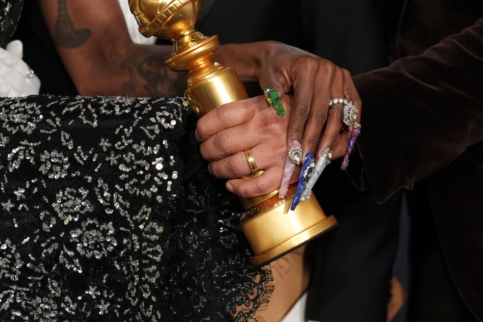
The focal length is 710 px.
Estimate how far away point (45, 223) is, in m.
0.666
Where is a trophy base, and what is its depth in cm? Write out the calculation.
Pixel: (281, 224)
Edge pixels: (243, 232), (334, 216)
Apparent size = √((334 − 243)² + (232 − 216)²) = 92 px
Real size ≈ 8.1 cm
Distance = focal length × real size / apparent size = 710 × 8.1 / 92 = 62.5 cm
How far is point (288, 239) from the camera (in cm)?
62.0
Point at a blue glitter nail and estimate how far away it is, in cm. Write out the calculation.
Pixel: (303, 178)
Edge pixels: (292, 210), (311, 152)
Apparent size = √((311 − 292)² + (210 − 152)²) = 61 px
Real size ≈ 5.4 cm
Distance = focal length × real size / apparent size = 710 × 5.4 / 61 = 62.9 cm
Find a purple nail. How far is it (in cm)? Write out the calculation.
Pixel: (351, 145)
Edge pixels: (342, 169), (358, 123)
Apparent size = √((358 − 342)² + (169 − 123)²) = 49 px
Real size ≈ 4.6 cm
Distance = focal length × real size / apparent size = 710 × 4.6 / 49 = 66.7 cm
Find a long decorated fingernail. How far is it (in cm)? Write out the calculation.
Pixel: (290, 166)
Edge pixels: (281, 198), (298, 140)
Apparent size = √((298 − 281)² + (198 − 140)²) = 60 px
Real size ≈ 5.3 cm
Distance = focal length × real size / apparent size = 710 × 5.3 / 60 = 62.7 cm
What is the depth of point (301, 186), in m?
0.625
